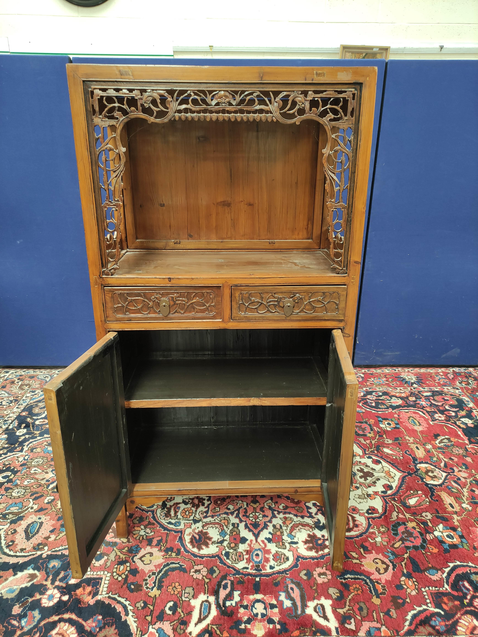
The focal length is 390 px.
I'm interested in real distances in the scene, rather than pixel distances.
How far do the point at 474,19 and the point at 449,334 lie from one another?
253cm

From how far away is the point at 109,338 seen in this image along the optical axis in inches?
56.1

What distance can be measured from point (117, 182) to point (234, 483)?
4.19 ft

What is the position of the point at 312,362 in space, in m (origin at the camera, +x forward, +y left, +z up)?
(1.88, -0.36, -0.22)

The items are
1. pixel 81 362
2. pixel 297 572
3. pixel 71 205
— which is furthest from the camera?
pixel 71 205

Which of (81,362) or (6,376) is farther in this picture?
(6,376)

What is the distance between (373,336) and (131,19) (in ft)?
10.0

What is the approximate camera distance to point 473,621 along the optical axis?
49.8 inches

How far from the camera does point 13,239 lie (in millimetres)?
2582

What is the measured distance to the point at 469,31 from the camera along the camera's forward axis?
10.2ft

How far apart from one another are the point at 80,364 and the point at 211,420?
98 cm

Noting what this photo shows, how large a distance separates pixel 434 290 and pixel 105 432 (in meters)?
2.44

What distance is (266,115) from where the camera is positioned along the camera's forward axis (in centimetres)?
132

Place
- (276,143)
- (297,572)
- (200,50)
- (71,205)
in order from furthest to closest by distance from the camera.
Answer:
(200,50), (71,205), (276,143), (297,572)

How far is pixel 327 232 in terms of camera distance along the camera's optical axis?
1803mm

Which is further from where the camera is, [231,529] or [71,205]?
[71,205]

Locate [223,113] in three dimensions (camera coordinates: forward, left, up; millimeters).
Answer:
(1389, 56, 737)

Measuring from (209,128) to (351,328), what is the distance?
1.07 metres

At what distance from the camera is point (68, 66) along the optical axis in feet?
4.05

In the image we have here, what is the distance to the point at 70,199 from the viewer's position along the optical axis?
8.28ft

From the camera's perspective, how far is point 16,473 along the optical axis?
1.94 meters

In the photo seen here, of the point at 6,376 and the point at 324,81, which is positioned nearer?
the point at 324,81

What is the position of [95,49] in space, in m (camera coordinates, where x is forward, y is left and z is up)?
(3.02, 1.12, 2.10)
